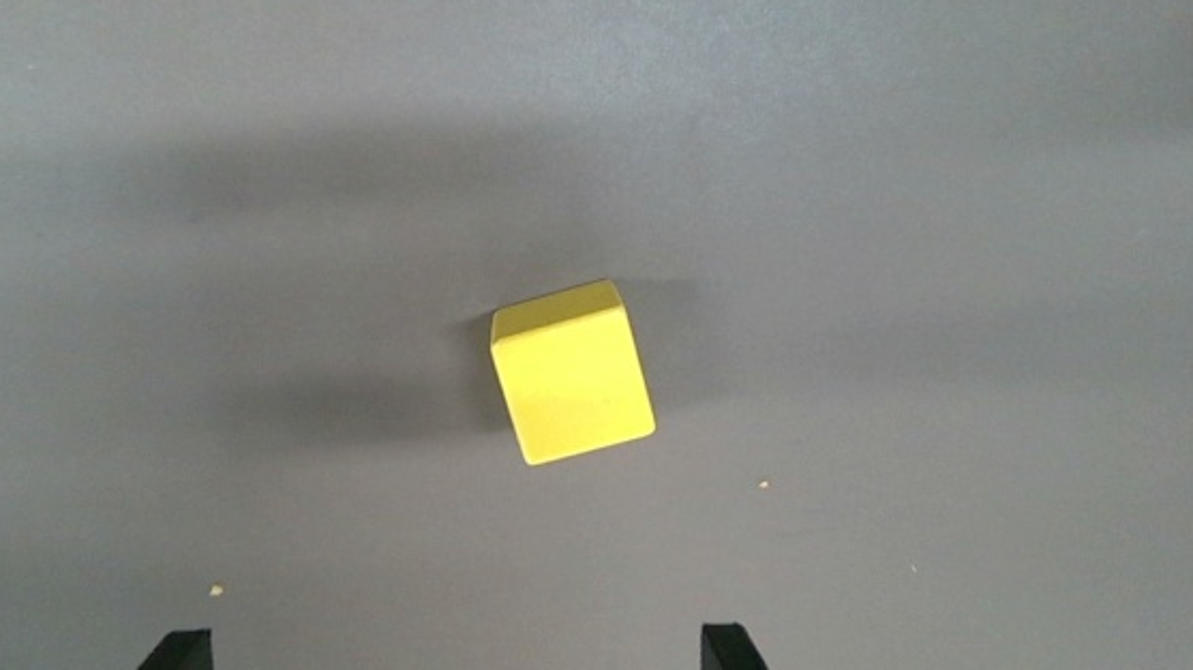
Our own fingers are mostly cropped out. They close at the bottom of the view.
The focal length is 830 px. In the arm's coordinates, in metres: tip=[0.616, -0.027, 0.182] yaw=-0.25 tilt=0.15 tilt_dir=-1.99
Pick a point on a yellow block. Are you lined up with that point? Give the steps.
Yellow block: at (566, 362)
Going straight down, the gripper lands at: (492, 368)
Gap right in the picture ≈ 0.028 m
Gap up in the picture ≈ 0.016 m
Picture right, in the arm's axes = (cos(yaw), sin(yaw)) = (cos(-0.25), sin(-0.25)) = (0.969, -0.247)
Picture up, in the arm's axes = (-sin(yaw), cos(yaw)) = (0.247, 0.969)
Move = gap right × picture right + gap up × picture up = 0.028 × (0.969, -0.247) + 0.016 × (0.247, 0.969) = (0.031, 0.009) m
Target = tip + move = (0.616, -0.027) + (0.031, 0.009) = (0.647, -0.018) m
Distance to move = √(0.031² + 0.009²) = 0.032 m
Lined up (within 0.02 m)? 0.032 ≥ 0.02, so no
